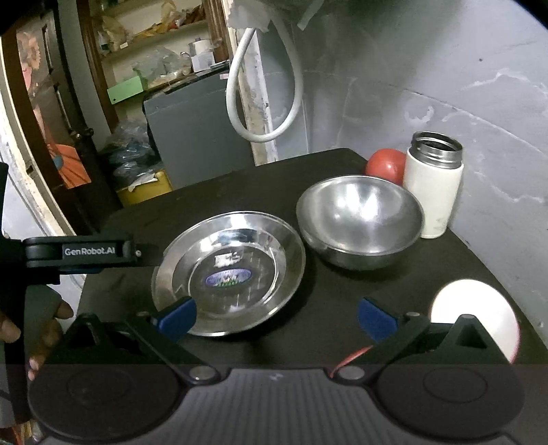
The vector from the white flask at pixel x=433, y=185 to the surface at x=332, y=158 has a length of 24 centimetres.
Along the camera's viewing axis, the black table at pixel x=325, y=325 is 21 centimetres out.
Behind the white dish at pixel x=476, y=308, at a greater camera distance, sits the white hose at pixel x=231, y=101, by 31 centimetres.
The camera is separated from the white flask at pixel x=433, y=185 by 22 centimetres.
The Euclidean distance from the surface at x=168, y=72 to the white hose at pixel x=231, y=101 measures 145 centimetres.
